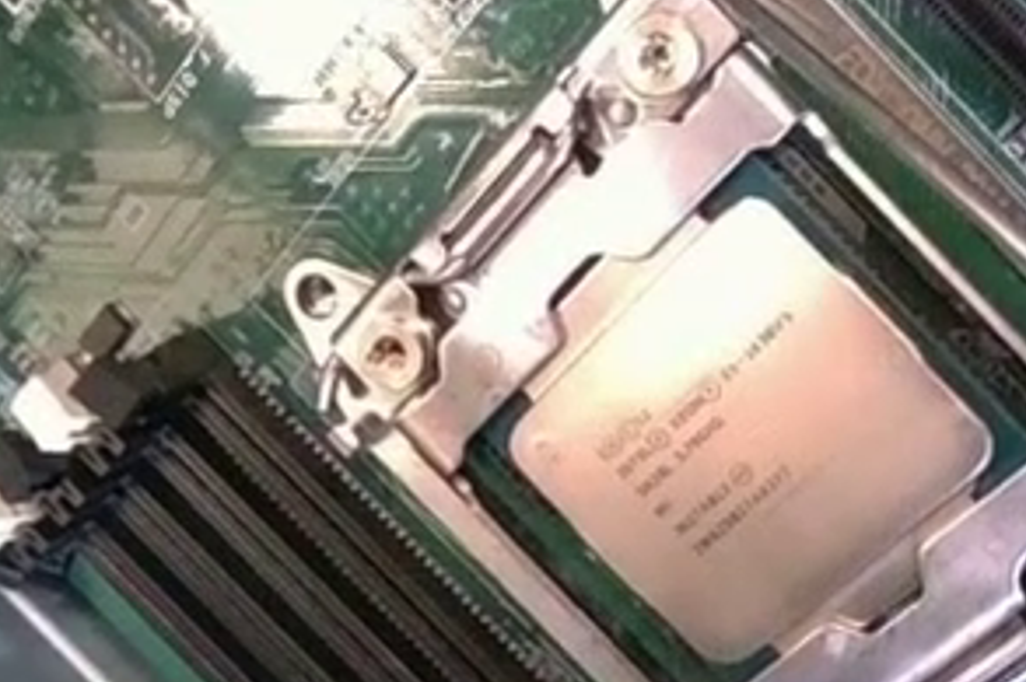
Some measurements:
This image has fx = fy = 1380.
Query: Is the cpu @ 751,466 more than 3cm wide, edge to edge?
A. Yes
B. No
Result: A
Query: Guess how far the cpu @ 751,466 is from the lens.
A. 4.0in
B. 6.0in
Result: B
